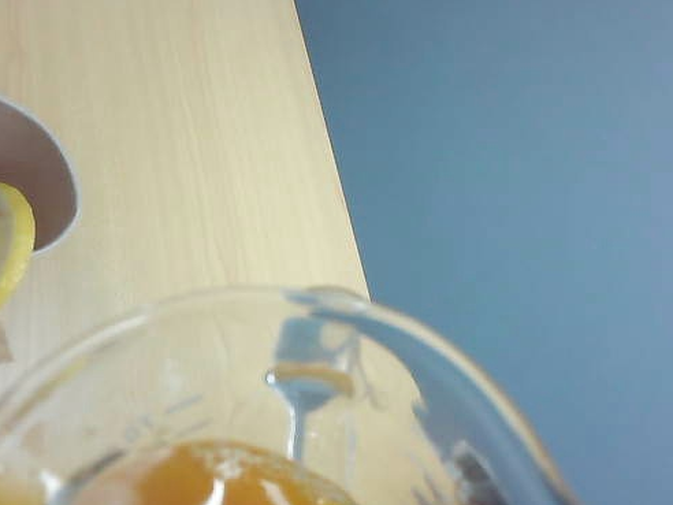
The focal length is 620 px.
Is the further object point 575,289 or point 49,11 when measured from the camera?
point 575,289

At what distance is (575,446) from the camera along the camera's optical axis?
1319 mm

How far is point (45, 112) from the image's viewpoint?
0.392 meters

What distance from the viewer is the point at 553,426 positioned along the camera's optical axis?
4.443 feet

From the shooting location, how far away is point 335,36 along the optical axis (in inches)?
87.43

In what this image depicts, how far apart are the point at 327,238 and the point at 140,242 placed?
0.224 metres

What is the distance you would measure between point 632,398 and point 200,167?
1115mm

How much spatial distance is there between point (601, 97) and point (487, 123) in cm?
30.0

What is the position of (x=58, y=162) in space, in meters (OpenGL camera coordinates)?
(-0.120, 0.039, -0.272)

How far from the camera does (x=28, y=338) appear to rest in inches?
12.88

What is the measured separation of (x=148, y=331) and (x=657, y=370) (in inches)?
45.72

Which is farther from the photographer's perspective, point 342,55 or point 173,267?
point 342,55

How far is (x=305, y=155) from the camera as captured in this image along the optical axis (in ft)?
2.070

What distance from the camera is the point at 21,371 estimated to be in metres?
0.318

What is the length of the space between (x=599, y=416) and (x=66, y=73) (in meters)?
1.234

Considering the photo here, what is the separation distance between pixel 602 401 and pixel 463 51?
40.88 inches

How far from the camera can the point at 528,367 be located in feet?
4.652

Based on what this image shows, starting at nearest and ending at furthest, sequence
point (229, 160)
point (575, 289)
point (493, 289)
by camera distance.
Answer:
point (229, 160), point (575, 289), point (493, 289)

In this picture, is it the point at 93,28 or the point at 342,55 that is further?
the point at 342,55

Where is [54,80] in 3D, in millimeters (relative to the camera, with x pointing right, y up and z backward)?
(-183, 112, -407)

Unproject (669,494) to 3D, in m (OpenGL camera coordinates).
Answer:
(0.639, -0.464, -1.194)

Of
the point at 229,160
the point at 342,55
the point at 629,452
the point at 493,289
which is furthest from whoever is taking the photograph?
the point at 342,55

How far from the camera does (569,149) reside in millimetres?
1475
